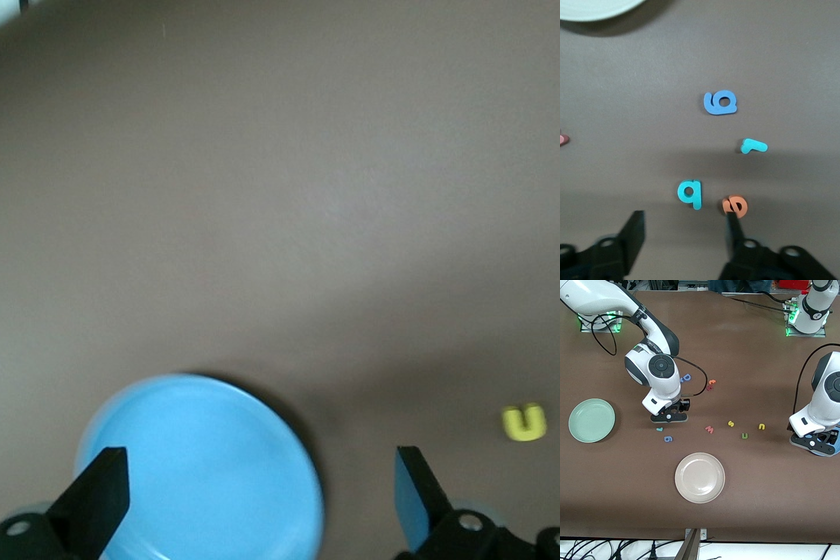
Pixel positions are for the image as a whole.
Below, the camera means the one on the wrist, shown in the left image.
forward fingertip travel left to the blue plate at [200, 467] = 19.2 centimetres
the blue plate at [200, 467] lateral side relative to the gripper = left
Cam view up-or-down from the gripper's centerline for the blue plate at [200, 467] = down
